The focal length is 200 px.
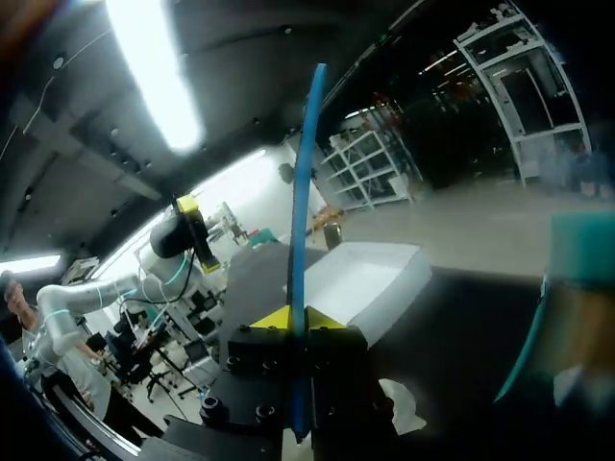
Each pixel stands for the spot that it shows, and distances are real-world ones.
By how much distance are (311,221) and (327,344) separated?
4.96 meters

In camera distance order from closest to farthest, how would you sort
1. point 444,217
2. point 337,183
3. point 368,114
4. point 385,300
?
point 385,300, point 444,217, point 368,114, point 337,183

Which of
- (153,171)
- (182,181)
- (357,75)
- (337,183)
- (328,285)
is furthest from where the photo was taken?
(337,183)

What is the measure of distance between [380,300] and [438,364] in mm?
180

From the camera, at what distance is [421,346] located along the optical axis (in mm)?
284

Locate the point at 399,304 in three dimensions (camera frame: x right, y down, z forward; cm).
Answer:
(21.4, 16.0, 38.6)

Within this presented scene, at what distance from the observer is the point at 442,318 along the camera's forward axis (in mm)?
304

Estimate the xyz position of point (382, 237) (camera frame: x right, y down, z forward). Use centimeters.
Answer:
(114.2, 8.3, 267.8)

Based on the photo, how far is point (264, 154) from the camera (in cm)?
476.5

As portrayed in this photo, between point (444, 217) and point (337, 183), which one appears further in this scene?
point (337, 183)

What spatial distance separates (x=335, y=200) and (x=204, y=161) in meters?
3.48

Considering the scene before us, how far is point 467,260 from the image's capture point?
123.5 cm

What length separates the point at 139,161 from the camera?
110.81 inches

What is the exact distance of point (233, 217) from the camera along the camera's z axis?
5.448 feet

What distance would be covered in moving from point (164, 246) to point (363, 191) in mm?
4172

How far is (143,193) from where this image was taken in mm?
3389

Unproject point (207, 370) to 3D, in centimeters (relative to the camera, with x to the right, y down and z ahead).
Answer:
(-92.4, 136.1, 149.6)

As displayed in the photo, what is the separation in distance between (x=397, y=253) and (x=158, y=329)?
2392 millimetres

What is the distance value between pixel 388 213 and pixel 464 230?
6.055 feet

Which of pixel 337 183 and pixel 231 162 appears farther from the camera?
pixel 337 183

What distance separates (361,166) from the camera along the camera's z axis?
4102mm

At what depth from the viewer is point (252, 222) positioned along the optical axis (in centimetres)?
459.9

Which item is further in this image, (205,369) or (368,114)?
(368,114)
